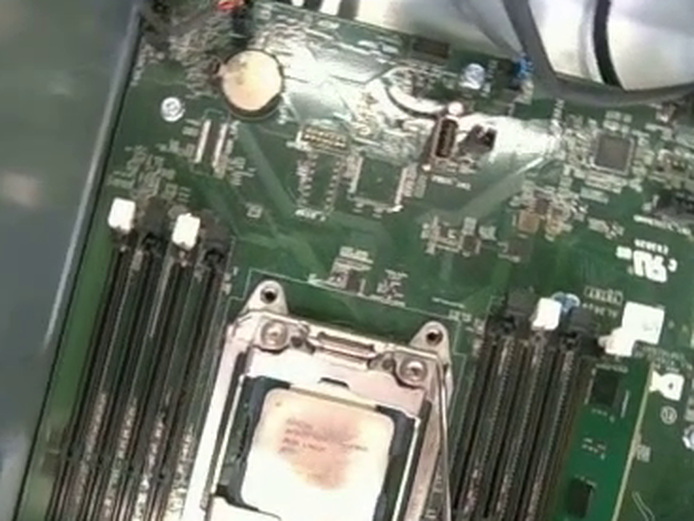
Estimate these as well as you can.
What distance separates the spot at (104, 176) from the cpu cover seen at (340, 355)?
98 mm.

What's the camera's distance to the cpu cover seen at (340, 355)?
239 mm.

the depth at the spot at (65, 389)?
236 mm.

Which has the larger depth value, the spot at (85, 346) or the spot at (540, 4)?
The spot at (540, 4).

I'd like the distance from the camera to the spot at (108, 23).
223 mm.

How far is the spot at (636, 497) from where the picture was taken?
249 mm.

what is distance of the spot at (564, 231) to the camera
256 mm.

How far does the camera sit from the spot at (104, 176)?
245 mm.

